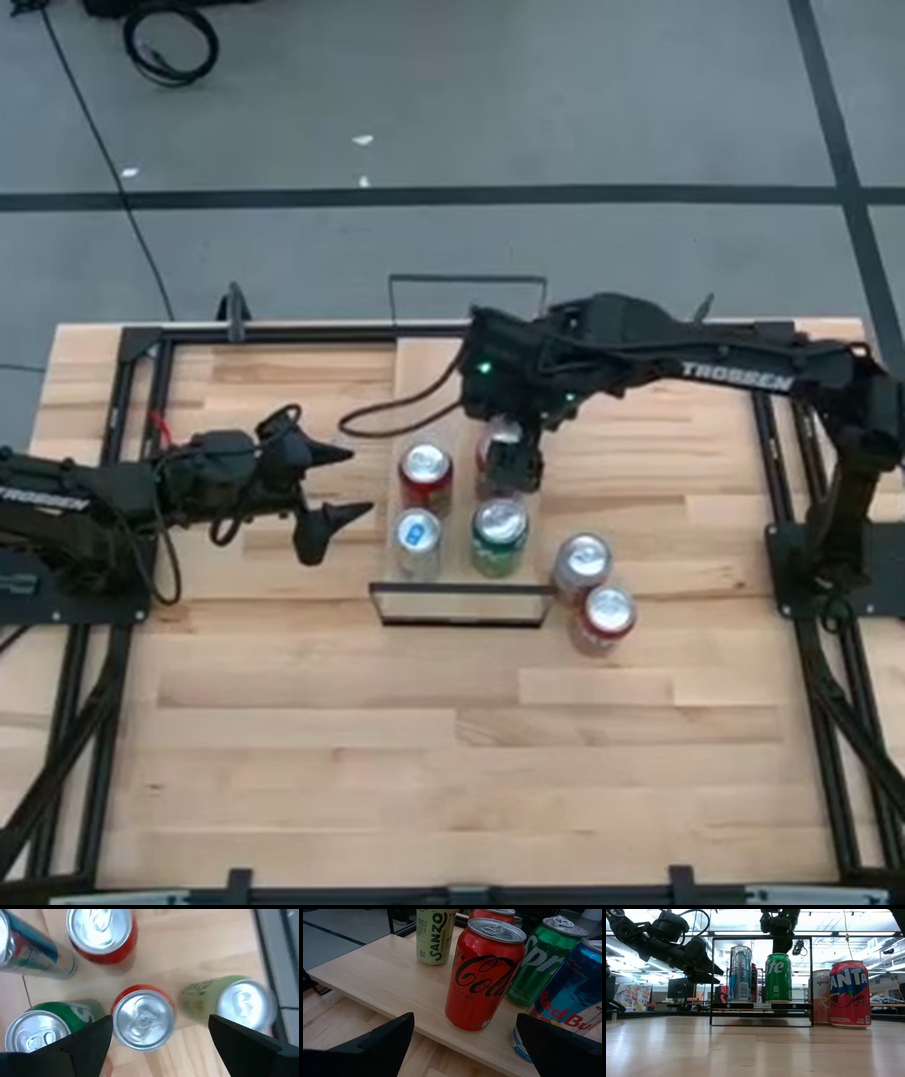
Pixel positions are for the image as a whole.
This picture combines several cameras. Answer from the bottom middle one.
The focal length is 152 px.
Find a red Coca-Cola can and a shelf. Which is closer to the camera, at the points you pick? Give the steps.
Red Coca-Cola can: pixel (483, 974), depth ~ 13.4 cm
Shelf: pixel (373, 979), depth ~ 24.5 cm
Compare the depths: 13.4 < 24.5
Answer: red Coca-Cola can
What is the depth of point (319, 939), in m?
1.863
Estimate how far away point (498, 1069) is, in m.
0.176
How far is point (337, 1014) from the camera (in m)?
0.235
